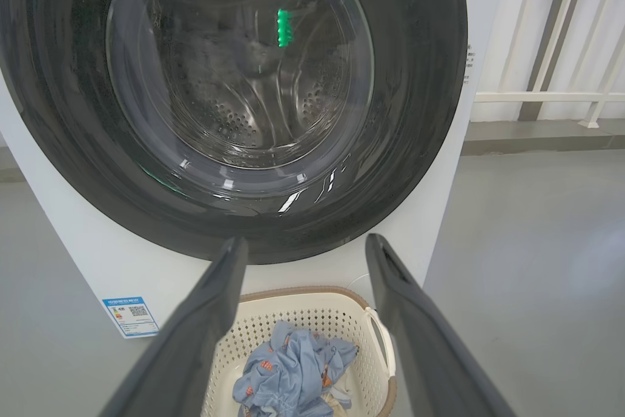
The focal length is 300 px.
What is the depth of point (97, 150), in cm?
33.7
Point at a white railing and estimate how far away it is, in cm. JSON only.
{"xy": [594, 95], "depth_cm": 135.4}
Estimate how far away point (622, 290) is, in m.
0.647
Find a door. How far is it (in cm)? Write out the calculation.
Location: (419, 133)
Opposite edges: (24, 122), (450, 122)
Size in pixels = 450 - 24 = 426 px
Actual size: about 46.4 cm
Depth = focal length * actual size / size in pixels = 300 * 46.4 / 426 = 32.7 cm
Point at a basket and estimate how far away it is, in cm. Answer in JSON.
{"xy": [303, 316], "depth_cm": 51.5}
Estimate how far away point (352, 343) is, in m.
0.460
